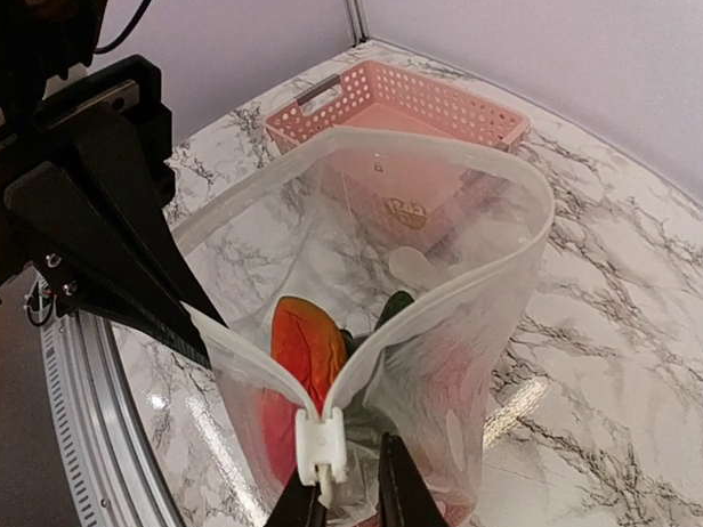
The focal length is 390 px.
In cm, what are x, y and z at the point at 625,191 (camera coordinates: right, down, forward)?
(35.8, -9.3, 42.2)

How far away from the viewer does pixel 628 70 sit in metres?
0.39

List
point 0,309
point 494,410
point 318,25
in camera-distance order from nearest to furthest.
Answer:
point 494,410 < point 0,309 < point 318,25

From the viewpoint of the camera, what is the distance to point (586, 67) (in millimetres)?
450

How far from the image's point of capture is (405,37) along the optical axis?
2.408 ft

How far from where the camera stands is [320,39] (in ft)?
2.66

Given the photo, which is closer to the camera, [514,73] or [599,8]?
[599,8]

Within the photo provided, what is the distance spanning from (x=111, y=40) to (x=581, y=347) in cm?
83.8

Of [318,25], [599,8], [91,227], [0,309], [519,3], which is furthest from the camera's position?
[318,25]

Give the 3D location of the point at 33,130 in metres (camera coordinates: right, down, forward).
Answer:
(-0.097, -0.040, 0.088)

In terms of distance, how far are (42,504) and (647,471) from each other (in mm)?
657

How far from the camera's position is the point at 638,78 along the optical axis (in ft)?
1.27

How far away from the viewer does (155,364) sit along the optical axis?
0.41m

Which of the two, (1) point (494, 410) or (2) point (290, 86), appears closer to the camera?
(1) point (494, 410)

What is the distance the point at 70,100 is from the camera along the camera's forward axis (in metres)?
0.10

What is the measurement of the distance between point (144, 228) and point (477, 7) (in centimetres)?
66.1

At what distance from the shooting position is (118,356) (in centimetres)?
42.7

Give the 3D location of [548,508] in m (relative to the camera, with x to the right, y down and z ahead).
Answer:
(0.165, 0.204, 0.257)

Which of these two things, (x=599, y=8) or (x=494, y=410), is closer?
(x=494, y=410)

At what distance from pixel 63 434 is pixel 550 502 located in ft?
1.78

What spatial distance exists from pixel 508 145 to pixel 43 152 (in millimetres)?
405

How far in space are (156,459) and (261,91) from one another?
0.74 m

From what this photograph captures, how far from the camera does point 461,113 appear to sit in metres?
0.49
